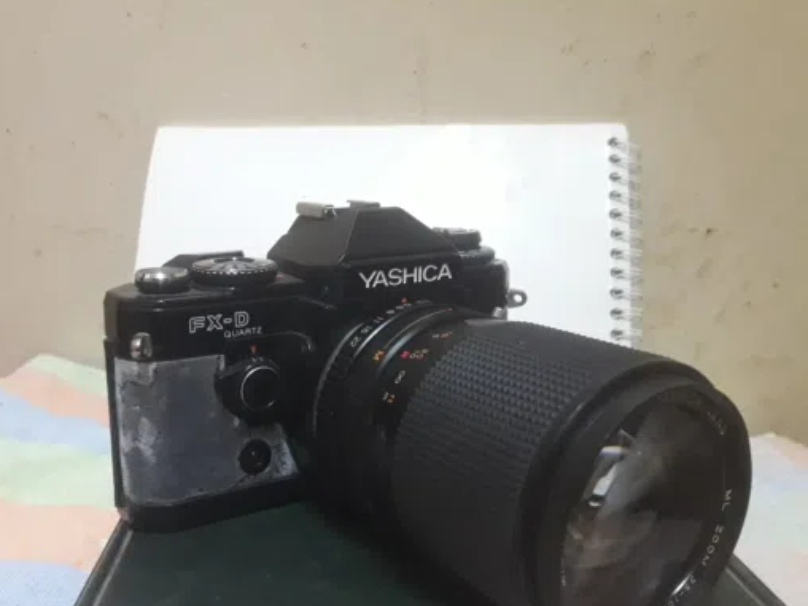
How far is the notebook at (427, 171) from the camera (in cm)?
33.8
